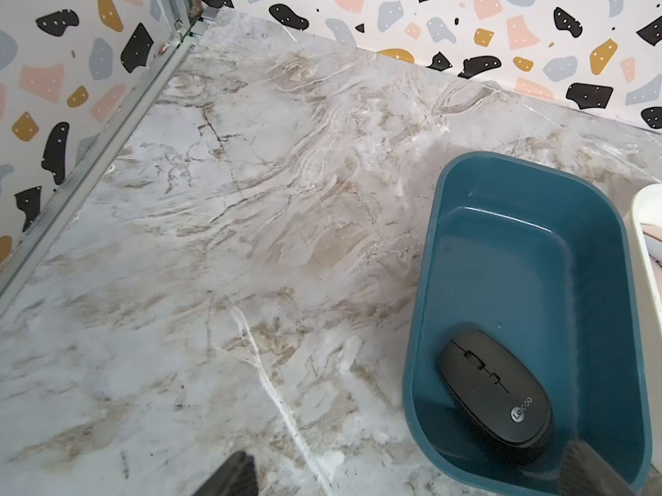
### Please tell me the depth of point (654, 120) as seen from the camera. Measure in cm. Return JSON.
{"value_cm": 42.9}

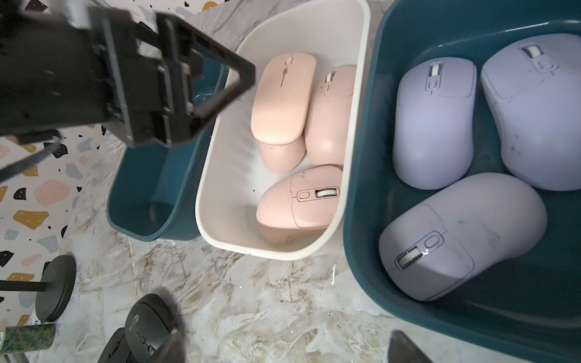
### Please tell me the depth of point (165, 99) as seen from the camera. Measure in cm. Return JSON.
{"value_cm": 14.7}

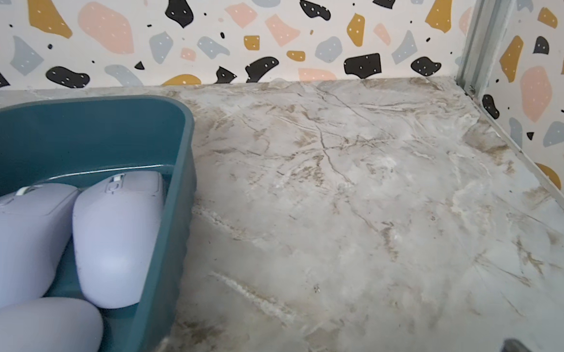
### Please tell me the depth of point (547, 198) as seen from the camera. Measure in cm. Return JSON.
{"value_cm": 25.5}

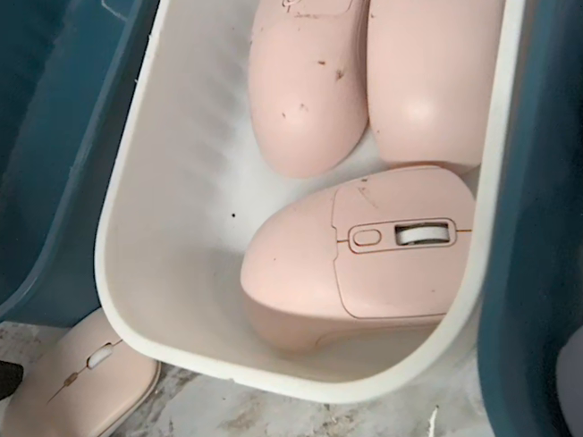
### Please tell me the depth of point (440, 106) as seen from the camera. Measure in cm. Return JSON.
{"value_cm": 23.6}

